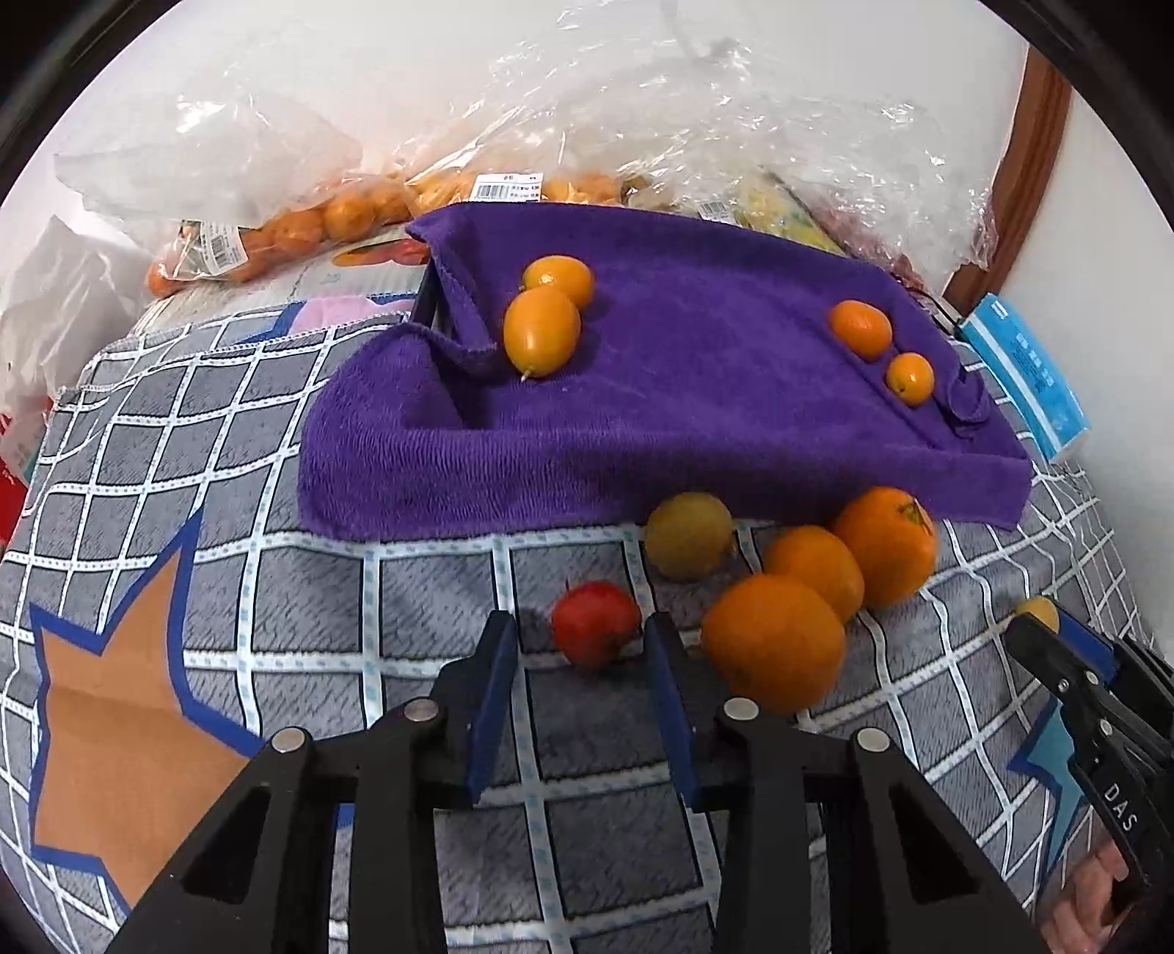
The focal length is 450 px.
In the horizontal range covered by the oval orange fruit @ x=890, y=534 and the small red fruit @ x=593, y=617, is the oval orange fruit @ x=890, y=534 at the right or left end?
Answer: Right
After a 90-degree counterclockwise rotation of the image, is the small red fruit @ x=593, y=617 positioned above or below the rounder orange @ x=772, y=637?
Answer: Below
